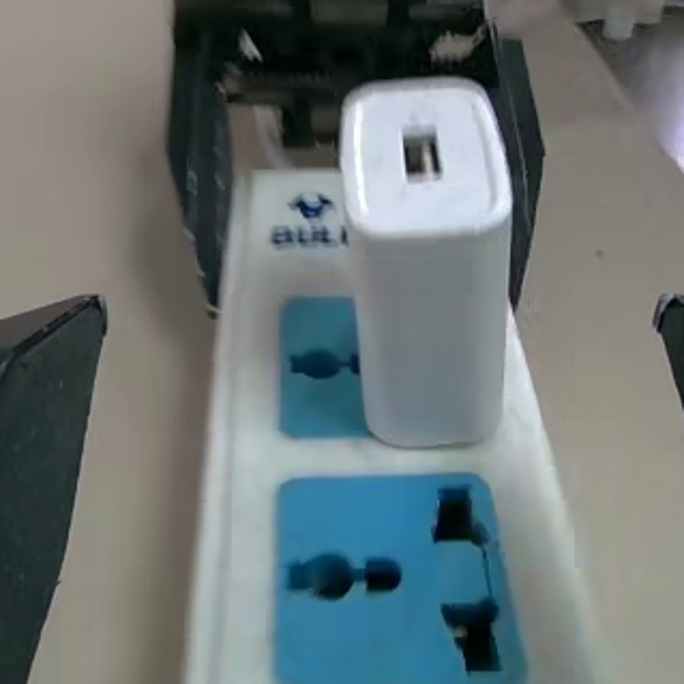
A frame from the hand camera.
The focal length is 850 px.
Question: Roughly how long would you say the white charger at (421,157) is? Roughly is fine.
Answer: ~6 centimetres

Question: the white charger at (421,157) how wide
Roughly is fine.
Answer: ~2 centimetres

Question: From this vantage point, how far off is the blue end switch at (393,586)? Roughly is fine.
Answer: ~12 centimetres

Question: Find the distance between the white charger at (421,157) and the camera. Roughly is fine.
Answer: ~12 centimetres

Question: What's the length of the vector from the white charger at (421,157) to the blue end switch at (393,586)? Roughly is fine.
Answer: ~6 centimetres

